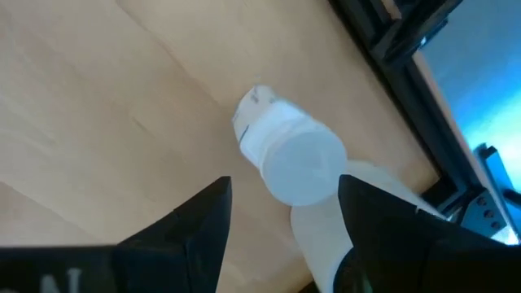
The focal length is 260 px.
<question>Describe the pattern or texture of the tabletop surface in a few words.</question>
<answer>Light wood grain</answer>
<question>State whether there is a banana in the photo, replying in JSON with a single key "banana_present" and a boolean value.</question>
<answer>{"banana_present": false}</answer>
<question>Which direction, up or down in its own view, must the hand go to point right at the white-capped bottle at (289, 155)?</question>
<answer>Up.</answer>
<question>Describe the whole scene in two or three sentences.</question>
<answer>A small white container with a round end lies on a pale wooden surface, seen from above between two dark gripper fingers. Another white, rounded object is partly visible beside it. Black framework and a bright blue area fill the right side of the view.</answer>
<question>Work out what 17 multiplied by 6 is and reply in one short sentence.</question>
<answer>17 multiplied by 6 is 102.</answer>
